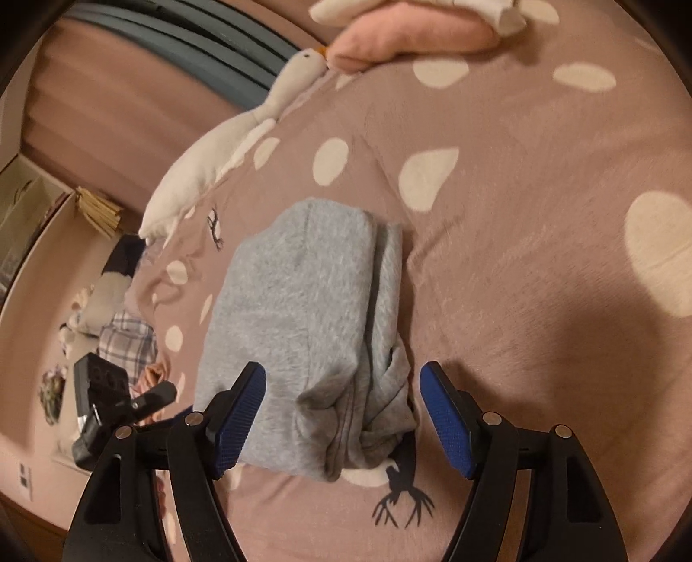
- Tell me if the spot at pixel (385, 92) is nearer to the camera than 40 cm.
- yes
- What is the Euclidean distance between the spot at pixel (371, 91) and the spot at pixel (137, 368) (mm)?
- about 1155 mm
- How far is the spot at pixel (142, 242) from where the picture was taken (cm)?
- about 127.3 cm
